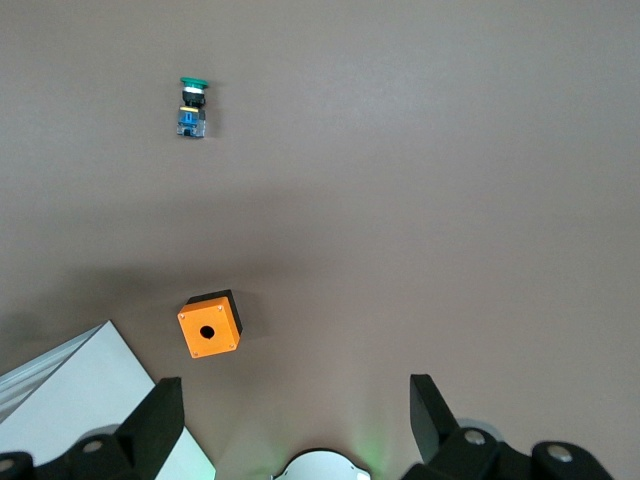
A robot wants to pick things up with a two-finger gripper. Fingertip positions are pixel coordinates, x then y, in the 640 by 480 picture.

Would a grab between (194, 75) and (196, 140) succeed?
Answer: Yes

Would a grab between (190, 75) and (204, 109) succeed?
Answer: No

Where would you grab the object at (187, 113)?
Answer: [[178, 106], [211, 111]]

